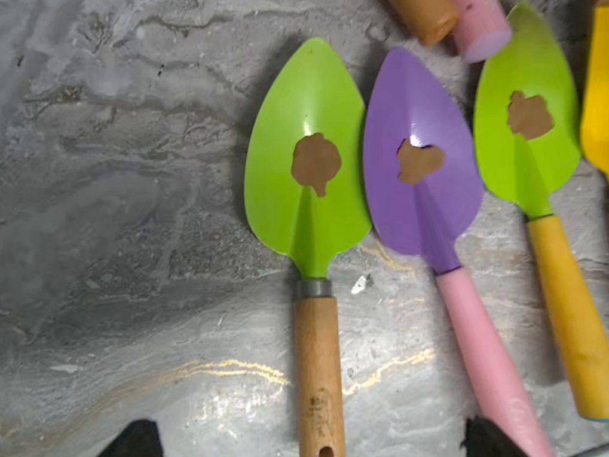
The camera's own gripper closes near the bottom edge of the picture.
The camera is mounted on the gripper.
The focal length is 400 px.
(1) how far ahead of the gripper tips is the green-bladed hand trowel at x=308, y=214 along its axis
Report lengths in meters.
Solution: Roughly 0.127 meters.
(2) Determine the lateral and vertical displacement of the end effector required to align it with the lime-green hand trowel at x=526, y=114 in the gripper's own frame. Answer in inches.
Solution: It's 4.9 inches to the right and 1.3 inches up in the gripper's frame.
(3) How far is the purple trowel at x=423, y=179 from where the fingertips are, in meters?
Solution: approx 0.160 meters
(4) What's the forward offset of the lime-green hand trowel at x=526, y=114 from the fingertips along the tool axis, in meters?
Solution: 0.175 meters more.
